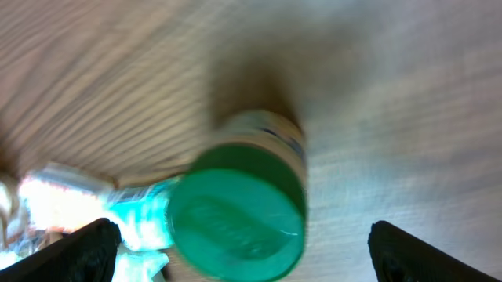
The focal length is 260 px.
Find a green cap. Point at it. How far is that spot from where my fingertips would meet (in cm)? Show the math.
Where the fingertips would meet: at (248, 233), depth ≈ 9.5 cm
Green cap: at (238, 211), depth ≈ 10.4 cm
Ahead = object depth - fingertip depth = 10.4 - 9.5 = 0.9 cm
Right of the fingertips ≈ -0.4 cm
Down from the fingertips ≈ -0.6 cm
Total distance = √(ahead² + right² + down²) = √(0.9² + (-0.4)² + (-0.6)²) = 1.2 cm
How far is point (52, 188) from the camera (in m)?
0.209
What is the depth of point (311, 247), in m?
0.211
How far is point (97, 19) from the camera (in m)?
0.173
